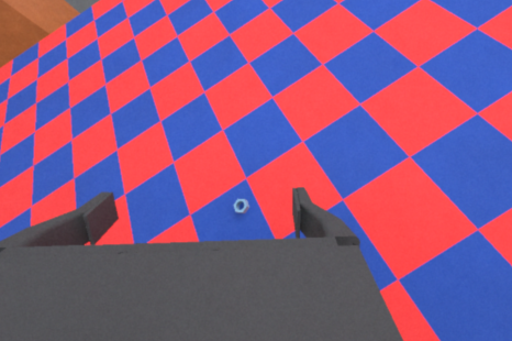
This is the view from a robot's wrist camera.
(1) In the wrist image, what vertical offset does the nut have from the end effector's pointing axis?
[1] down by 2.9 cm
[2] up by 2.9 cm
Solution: 1
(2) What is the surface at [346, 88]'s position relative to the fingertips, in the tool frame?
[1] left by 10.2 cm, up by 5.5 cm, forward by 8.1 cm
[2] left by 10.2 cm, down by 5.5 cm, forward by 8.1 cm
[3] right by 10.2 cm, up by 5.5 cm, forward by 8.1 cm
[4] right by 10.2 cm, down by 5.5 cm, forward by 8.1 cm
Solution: 3
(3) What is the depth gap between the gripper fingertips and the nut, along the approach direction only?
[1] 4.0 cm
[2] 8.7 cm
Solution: 1
